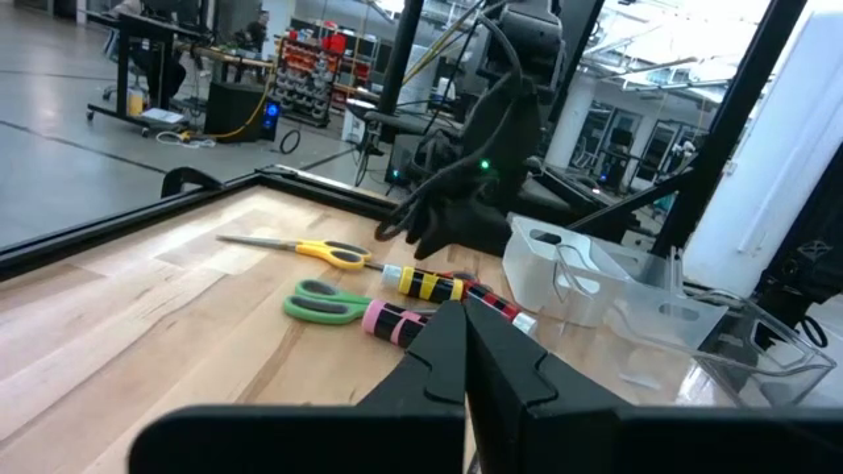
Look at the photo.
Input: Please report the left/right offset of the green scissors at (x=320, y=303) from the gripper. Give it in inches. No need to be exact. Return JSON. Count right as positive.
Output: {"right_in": -5}
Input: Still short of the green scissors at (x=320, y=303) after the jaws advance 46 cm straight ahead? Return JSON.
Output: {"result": false}
